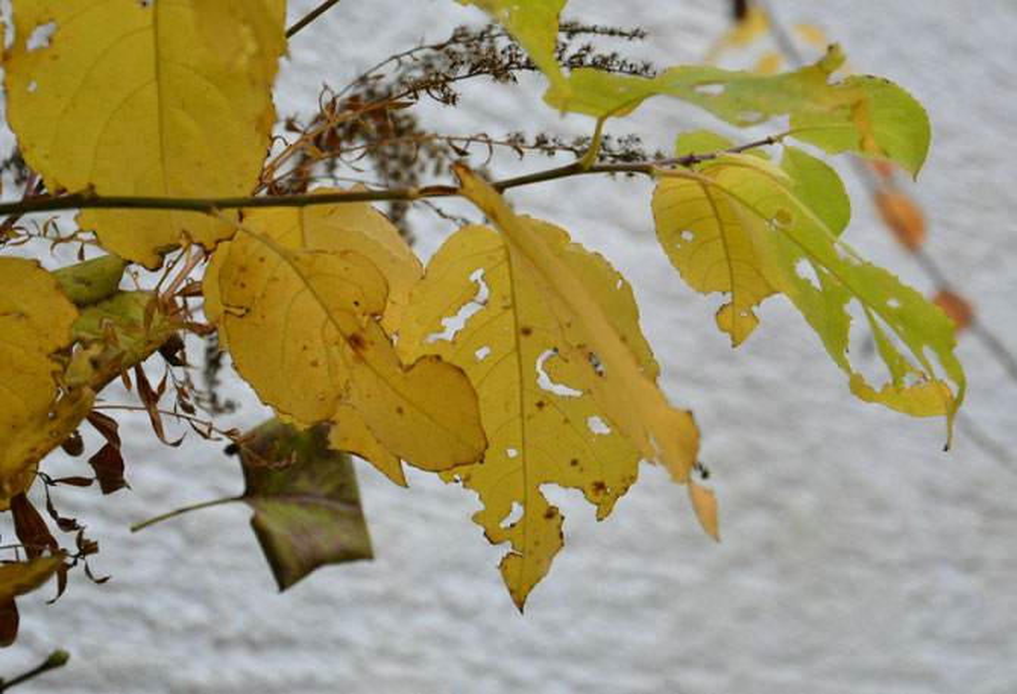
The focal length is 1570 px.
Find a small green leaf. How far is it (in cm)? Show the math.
Location: (302, 501)
Endpoints: (272, 419), (325, 564)
Apparent size = sqrt((325 - 272)**2 + (564 - 419)**2) = 154 px
True size ~ 4.4 cm
Distance = focal length * true size / apparent size = 1570 * 4.4 / 154 = 44.9 cm
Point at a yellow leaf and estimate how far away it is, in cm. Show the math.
Location: (524, 388)
Endpoints: (491, 230), (545, 573)
Apparent size = sqrt((545 - 491)**2 + (573 - 230)**2) = 347 px
True size ~ 7.8 cm
Distance = focal length * true size / apparent size = 1570 * 7.8 / 347 = 35.3 cm
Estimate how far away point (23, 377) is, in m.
0.32
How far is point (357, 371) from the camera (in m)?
0.33
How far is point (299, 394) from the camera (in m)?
0.33
